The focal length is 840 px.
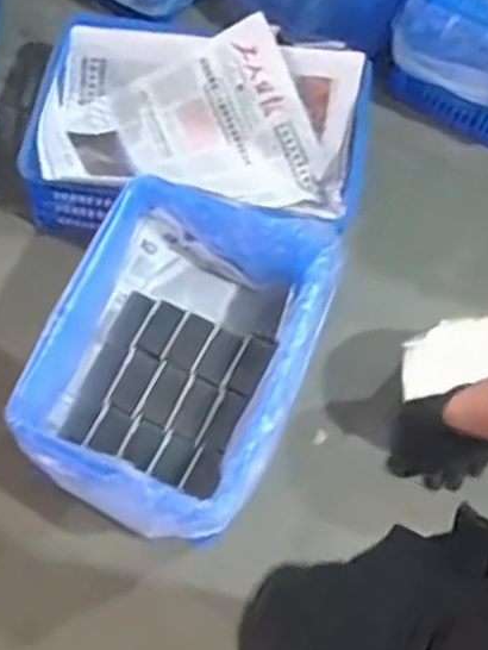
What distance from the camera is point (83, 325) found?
1.298 m

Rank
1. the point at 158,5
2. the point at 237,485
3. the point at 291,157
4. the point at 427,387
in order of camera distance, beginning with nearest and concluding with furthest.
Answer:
1. the point at 237,485
2. the point at 427,387
3. the point at 291,157
4. the point at 158,5

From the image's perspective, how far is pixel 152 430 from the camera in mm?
1343

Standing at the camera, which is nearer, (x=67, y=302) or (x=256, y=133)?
(x=67, y=302)

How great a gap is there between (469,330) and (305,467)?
1.134 feet

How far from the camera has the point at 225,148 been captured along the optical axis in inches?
64.04

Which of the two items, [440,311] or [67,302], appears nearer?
[67,302]

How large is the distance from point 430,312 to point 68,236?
72.4 cm

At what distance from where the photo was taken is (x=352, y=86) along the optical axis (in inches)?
63.03

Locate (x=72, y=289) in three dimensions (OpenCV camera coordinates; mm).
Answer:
(-268, -54, 1288)

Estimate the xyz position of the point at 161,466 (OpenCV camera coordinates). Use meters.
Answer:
(-0.133, 0.226, 1.346)

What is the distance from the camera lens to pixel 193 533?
3.932 ft

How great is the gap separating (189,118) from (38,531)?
82.4 cm

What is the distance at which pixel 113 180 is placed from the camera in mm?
1476

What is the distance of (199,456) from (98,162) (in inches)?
22.93

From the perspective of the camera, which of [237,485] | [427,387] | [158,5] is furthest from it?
[158,5]

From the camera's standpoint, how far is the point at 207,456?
4.406 feet

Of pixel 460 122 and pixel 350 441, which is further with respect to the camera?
pixel 460 122

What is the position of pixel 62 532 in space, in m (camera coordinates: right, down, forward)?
(-0.308, 0.353, 1.412)

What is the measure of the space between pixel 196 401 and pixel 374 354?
0.373m

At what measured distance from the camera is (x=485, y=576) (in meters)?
0.495

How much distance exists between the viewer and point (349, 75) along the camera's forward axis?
160.1cm

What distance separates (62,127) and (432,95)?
73.1cm
